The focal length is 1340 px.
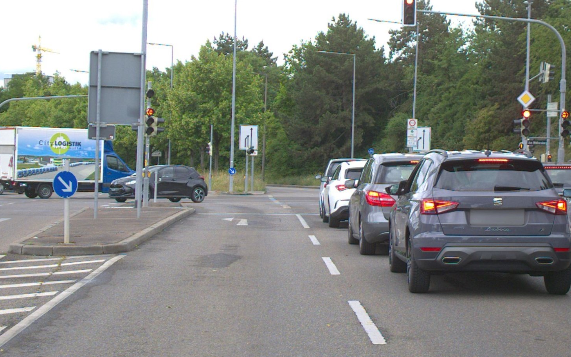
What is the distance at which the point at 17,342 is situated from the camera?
10627 mm

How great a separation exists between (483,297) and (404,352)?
13.4 feet

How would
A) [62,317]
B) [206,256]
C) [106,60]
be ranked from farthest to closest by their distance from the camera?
1. [106,60]
2. [206,256]
3. [62,317]

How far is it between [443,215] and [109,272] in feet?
16.6

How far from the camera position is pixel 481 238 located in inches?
538

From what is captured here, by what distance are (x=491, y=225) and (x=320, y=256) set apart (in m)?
6.61

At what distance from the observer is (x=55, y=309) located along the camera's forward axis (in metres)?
12.9

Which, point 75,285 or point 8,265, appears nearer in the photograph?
point 75,285

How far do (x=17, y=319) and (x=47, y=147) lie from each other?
167 ft

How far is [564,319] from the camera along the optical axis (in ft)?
41.0

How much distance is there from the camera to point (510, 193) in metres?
13.7

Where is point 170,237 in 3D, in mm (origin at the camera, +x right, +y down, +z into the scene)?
(-2120, 1083, 24635)

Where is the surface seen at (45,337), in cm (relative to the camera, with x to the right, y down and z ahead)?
(-196, 129, 1096)

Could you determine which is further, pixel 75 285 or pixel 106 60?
pixel 106 60

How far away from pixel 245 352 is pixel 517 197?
4504 mm

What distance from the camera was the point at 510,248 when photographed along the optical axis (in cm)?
1363

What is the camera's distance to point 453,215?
13.8 m

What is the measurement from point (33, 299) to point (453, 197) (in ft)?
14.5

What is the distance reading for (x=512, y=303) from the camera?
1369 cm

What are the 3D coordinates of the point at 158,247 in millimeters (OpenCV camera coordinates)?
(-2091, 1121, 22053)

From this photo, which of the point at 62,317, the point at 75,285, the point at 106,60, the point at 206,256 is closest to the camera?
the point at 62,317

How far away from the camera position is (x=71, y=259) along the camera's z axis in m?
19.2
